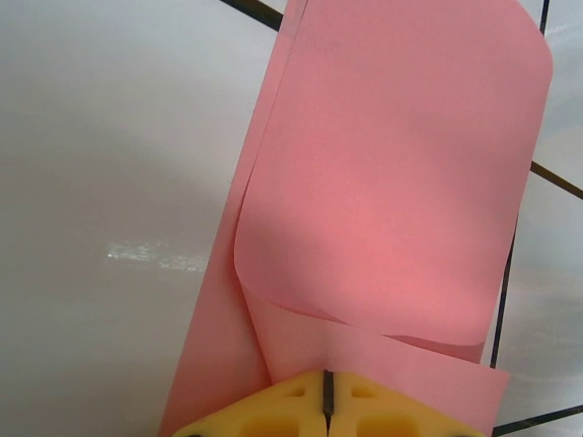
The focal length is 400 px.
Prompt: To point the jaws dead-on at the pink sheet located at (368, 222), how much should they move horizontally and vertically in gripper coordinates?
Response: right: 0.010 m and up: 0.033 m

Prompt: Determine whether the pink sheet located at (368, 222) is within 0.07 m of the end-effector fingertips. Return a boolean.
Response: true

